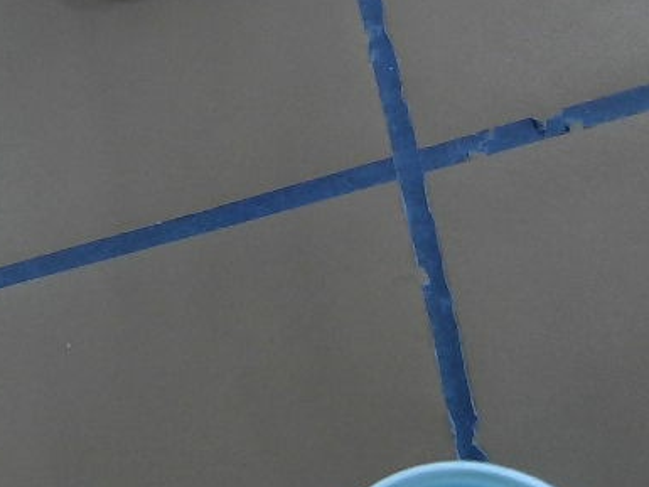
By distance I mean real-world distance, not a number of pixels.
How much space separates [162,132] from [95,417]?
12.2cm

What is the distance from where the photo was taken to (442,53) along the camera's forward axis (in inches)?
11.99

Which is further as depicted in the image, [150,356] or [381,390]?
[150,356]

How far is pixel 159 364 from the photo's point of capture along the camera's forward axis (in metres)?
0.302

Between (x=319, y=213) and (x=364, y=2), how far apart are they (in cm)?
9.3

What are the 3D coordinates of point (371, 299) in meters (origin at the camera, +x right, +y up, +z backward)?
(0.017, -0.020, -0.284)

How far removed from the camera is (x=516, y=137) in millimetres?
286

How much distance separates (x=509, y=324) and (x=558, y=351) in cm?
1.8

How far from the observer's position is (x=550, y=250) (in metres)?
0.270

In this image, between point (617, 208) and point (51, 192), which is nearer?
point (617, 208)

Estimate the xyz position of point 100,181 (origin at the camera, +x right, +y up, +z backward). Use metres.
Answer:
(-0.098, 0.027, -0.337)

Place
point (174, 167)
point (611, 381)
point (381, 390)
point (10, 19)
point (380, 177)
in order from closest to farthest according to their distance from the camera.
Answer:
point (611, 381), point (381, 390), point (380, 177), point (174, 167), point (10, 19)

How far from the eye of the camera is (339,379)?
0.915 ft

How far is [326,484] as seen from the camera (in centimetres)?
27.0

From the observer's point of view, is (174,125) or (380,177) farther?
(174,125)

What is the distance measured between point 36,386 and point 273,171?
131mm

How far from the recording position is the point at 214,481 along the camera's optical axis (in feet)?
0.927

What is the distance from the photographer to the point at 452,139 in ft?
0.960

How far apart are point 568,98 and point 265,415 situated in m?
0.159

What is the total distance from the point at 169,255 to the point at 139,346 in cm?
3.8

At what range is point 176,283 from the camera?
1.019 ft

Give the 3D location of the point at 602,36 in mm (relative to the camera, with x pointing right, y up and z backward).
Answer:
(102, 76, -287)

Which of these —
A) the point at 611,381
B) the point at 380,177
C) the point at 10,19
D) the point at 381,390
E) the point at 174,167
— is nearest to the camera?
the point at 611,381
